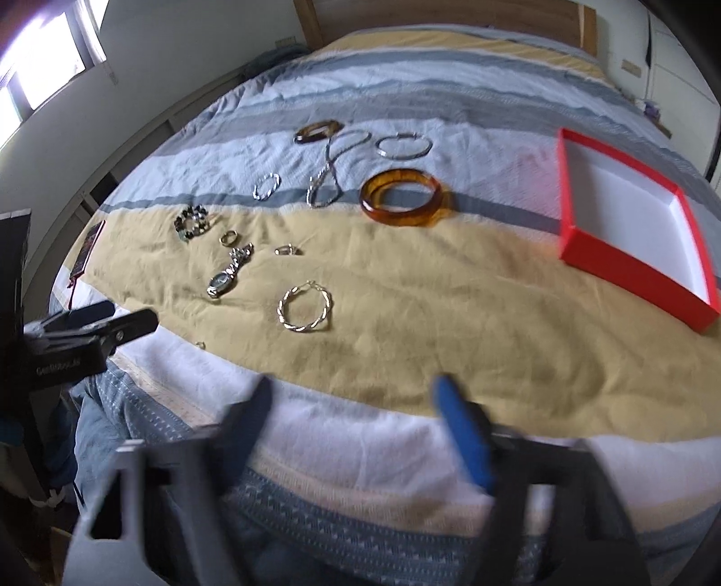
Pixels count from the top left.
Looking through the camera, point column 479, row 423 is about 75 millimeters away.
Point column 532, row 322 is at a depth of 151 millimeters.
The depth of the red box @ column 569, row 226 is 158 millimeters.
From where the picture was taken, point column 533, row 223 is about 201 millimeters away.
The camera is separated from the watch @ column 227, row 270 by 238 millimeters.
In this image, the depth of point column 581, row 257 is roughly 161 millimeters.
